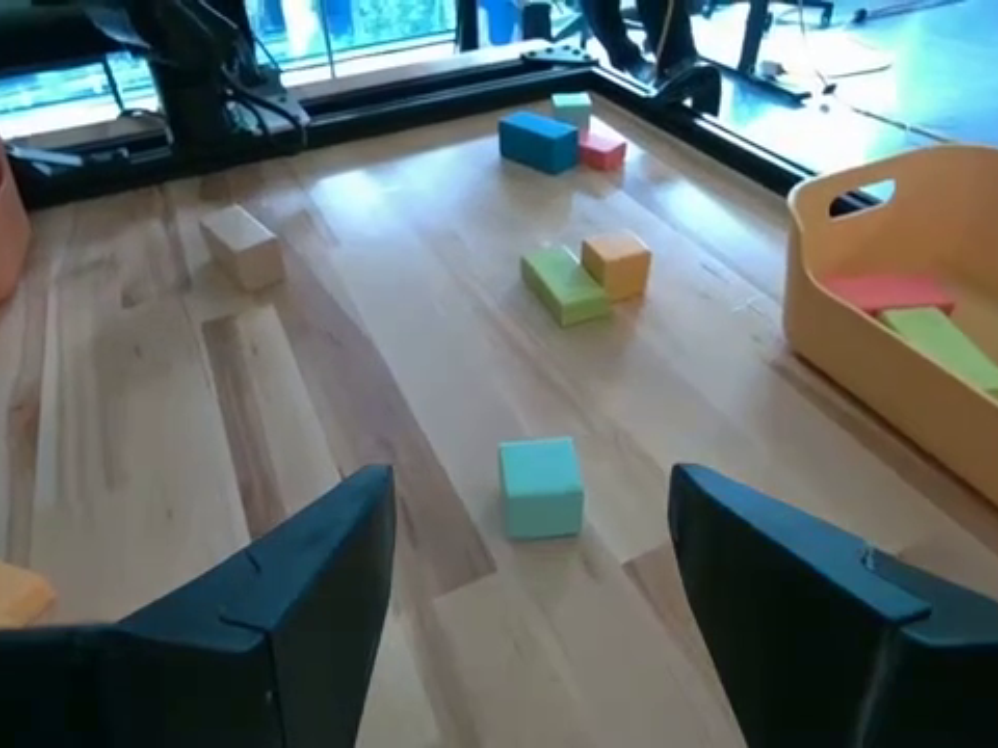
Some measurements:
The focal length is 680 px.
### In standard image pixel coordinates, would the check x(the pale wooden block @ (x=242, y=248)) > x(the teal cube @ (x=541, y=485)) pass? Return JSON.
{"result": "no"}

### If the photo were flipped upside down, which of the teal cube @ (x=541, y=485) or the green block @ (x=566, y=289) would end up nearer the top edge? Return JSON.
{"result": "the teal cube"}

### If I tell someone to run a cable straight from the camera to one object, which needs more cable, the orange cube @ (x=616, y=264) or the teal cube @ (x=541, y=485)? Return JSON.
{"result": "the orange cube"}

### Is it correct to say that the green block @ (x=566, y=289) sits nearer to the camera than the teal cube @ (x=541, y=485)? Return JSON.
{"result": "no"}

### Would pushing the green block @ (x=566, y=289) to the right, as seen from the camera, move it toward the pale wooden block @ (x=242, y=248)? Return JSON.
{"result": "no"}

